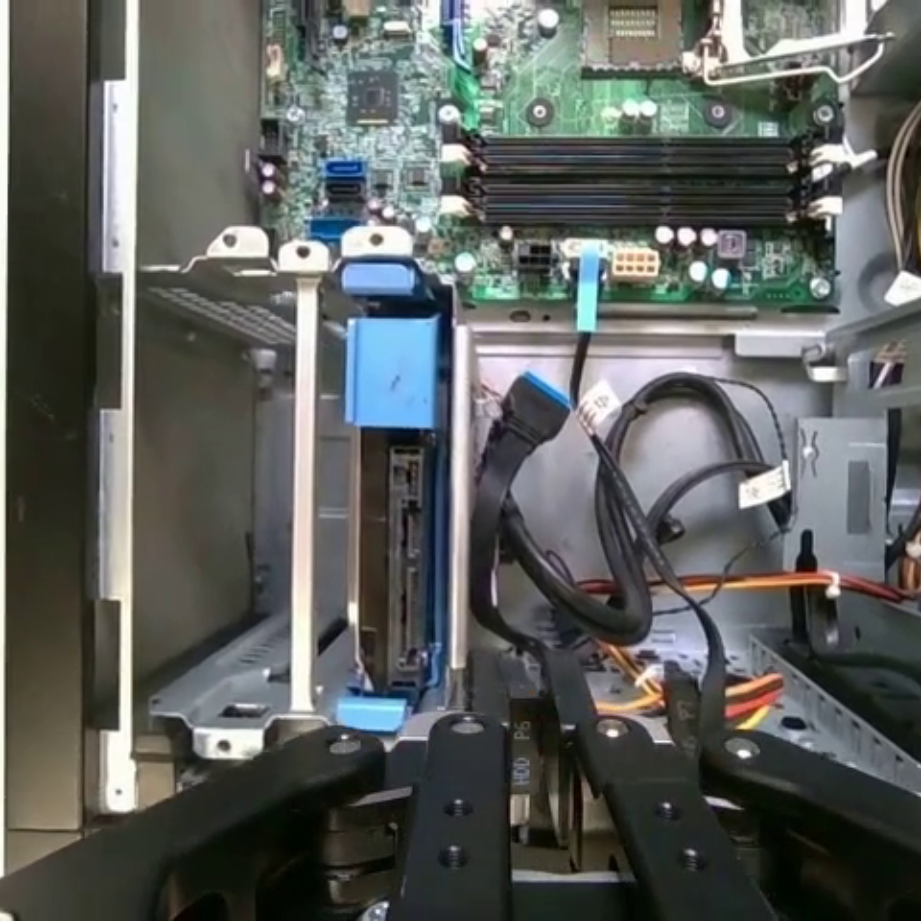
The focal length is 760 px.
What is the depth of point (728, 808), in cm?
10.7
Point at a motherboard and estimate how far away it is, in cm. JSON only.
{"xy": [542, 139], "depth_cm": 31.5}
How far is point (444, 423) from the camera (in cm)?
19.5
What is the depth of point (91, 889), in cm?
7.6
